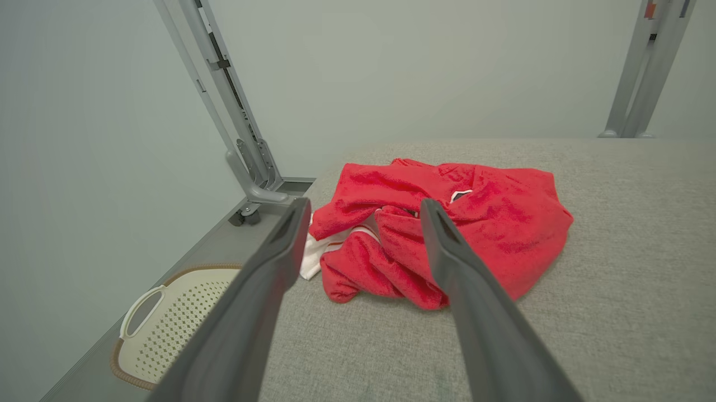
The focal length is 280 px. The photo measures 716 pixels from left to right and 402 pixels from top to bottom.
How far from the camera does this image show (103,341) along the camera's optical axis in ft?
1.887

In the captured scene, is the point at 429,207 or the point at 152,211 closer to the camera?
the point at 429,207

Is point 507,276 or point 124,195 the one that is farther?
point 124,195

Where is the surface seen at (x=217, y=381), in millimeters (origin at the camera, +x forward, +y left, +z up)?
(49, 26, -35)

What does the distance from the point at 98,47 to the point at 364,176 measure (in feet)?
2.199

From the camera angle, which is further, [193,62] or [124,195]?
[193,62]

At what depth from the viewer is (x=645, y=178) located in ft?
0.867

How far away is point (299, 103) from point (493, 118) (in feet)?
1.776

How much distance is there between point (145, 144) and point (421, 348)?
75.2 centimetres

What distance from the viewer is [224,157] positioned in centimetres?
86.6

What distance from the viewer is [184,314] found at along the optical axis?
2.032 ft

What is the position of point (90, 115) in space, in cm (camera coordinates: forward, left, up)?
(54.0, 54.9, 15.7)

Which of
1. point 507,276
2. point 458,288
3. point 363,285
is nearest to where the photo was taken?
point 458,288

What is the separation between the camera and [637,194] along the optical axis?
0.249 metres

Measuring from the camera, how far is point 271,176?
3.442ft

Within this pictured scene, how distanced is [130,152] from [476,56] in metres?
0.818

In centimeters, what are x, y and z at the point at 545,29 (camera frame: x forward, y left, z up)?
(52.9, -37.6, 32.4)

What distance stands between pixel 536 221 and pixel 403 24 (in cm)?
57.3

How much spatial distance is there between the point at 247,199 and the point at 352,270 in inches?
33.02

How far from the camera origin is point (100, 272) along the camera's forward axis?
57.0cm

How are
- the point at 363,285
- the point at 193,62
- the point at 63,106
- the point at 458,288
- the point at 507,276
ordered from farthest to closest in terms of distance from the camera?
the point at 193,62
the point at 63,106
the point at 363,285
the point at 507,276
the point at 458,288

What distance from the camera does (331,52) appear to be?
703 mm

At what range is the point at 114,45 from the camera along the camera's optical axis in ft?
1.861
